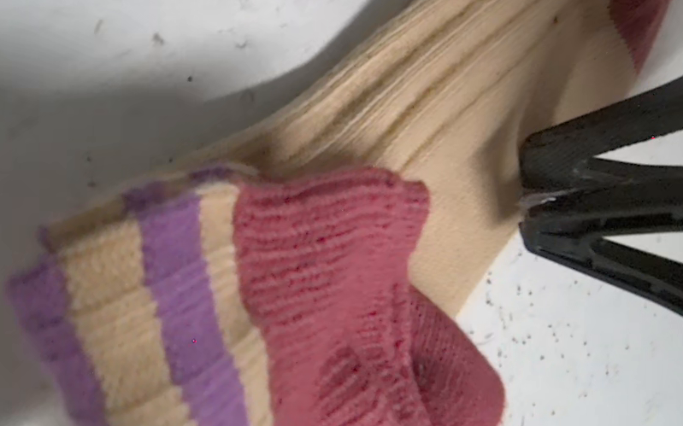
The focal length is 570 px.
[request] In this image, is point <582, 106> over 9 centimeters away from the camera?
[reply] Yep
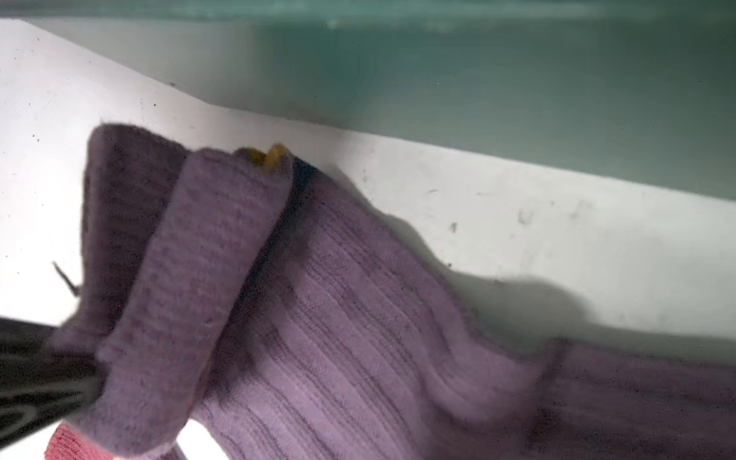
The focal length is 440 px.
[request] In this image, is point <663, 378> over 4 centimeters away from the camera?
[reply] Yep
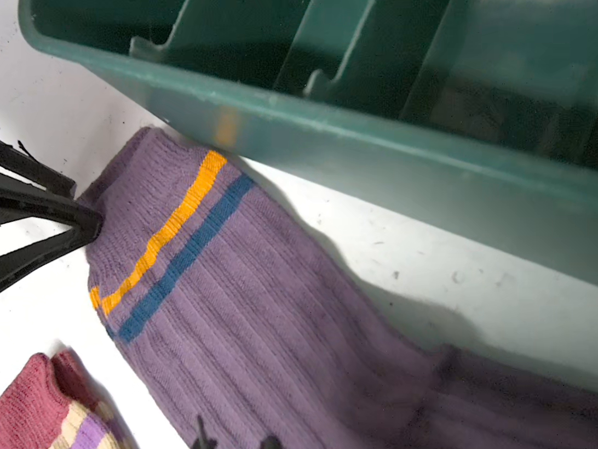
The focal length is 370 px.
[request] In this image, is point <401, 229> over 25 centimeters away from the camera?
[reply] Nope
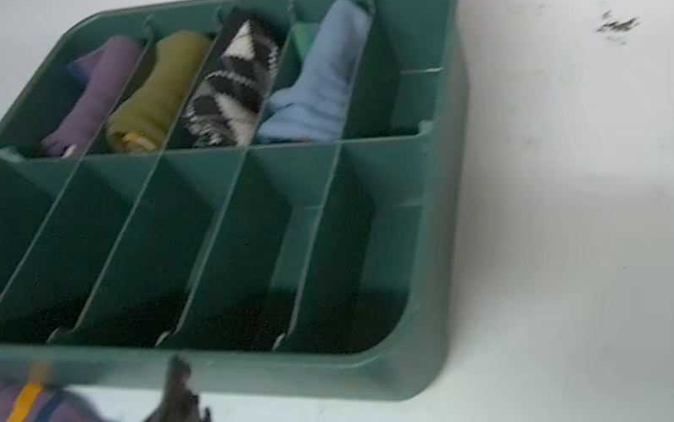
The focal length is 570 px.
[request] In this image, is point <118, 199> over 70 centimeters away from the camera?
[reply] Nope
